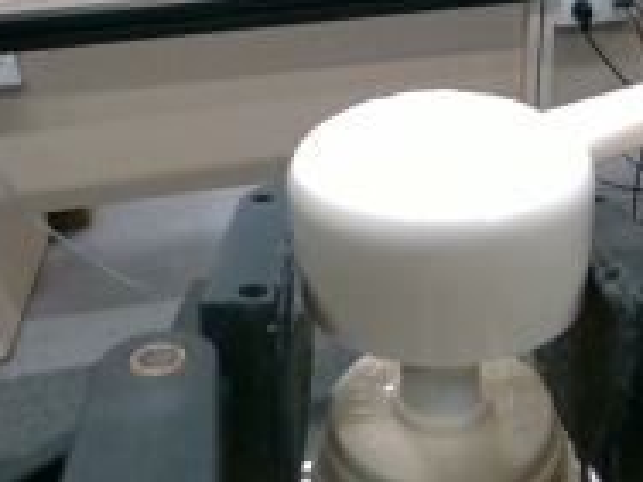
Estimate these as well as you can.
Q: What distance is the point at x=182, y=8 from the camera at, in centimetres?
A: 83.9 cm
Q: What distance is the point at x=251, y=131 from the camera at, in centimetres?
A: 147.8 cm
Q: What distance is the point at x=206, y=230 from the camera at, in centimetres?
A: 210.7 cm
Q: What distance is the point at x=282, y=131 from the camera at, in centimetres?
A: 148.7 cm
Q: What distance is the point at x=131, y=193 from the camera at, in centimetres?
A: 151.0 cm
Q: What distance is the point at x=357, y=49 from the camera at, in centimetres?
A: 142.3 cm
